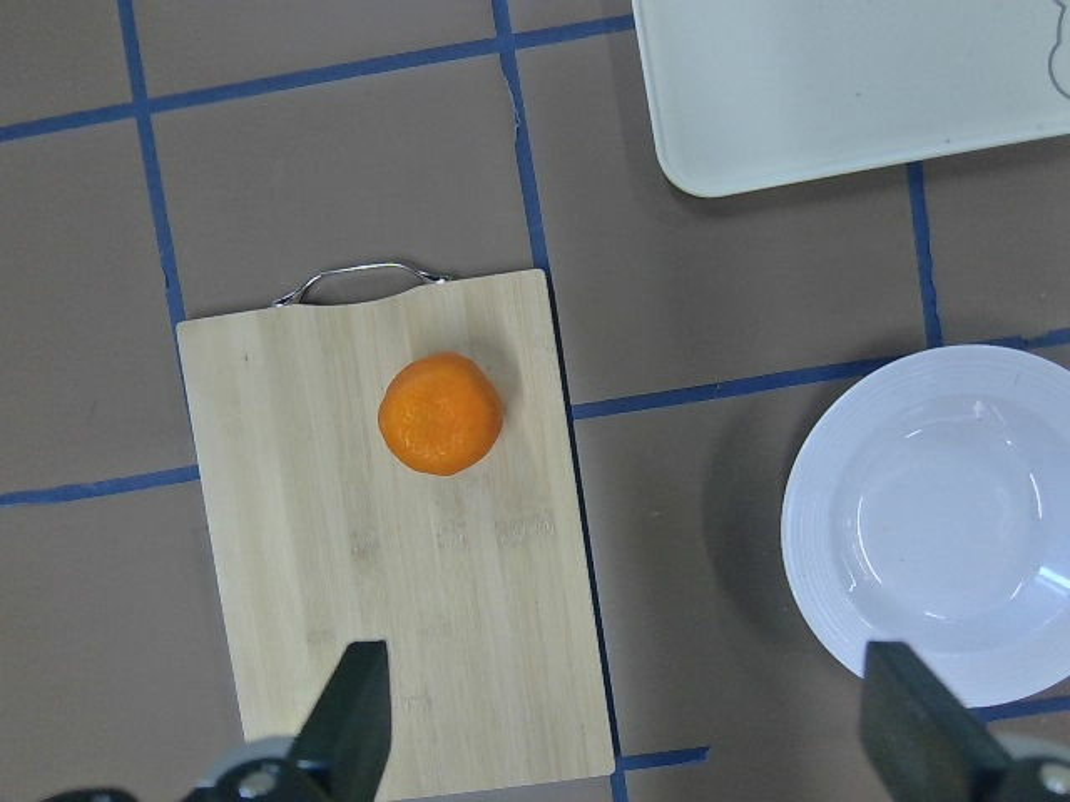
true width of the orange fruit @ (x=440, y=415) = 6.8 cm.
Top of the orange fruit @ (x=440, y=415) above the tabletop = 8.0 cm.
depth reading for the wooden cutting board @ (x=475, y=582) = 50.6 cm.
